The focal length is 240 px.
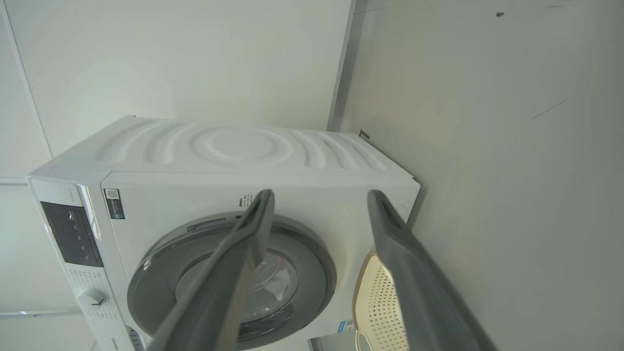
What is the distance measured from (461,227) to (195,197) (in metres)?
0.53

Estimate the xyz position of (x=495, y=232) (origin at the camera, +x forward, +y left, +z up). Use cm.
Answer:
(39.6, -31.0, -6.7)

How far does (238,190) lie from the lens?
0.47 meters

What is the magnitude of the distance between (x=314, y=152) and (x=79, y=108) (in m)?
0.85

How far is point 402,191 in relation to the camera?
1.873 ft

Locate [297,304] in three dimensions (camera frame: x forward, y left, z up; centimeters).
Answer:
(64.9, 4.2, -30.6)

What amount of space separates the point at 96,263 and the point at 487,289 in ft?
2.41

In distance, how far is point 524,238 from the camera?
0.35 metres

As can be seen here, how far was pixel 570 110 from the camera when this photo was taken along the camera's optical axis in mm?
292

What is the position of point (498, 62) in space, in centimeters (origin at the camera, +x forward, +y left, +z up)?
(39.9, -32.0, 22.5)

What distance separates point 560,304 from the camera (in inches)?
11.65

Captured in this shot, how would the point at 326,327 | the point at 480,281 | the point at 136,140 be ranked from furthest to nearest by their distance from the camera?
the point at 326,327, the point at 136,140, the point at 480,281

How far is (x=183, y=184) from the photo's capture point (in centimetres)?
44.6

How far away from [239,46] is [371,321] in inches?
39.12

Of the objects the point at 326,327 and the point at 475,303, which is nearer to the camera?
the point at 475,303

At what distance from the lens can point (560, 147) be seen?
30.6 cm

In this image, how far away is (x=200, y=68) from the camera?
2.742 ft

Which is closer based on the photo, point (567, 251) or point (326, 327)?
point (567, 251)

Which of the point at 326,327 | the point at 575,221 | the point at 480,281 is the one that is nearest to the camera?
the point at 575,221

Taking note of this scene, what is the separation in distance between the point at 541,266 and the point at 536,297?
4.5 centimetres

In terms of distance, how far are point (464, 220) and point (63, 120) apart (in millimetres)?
1282

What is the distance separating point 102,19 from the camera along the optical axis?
27.54 inches

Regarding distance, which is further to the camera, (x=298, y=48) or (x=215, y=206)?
(x=298, y=48)
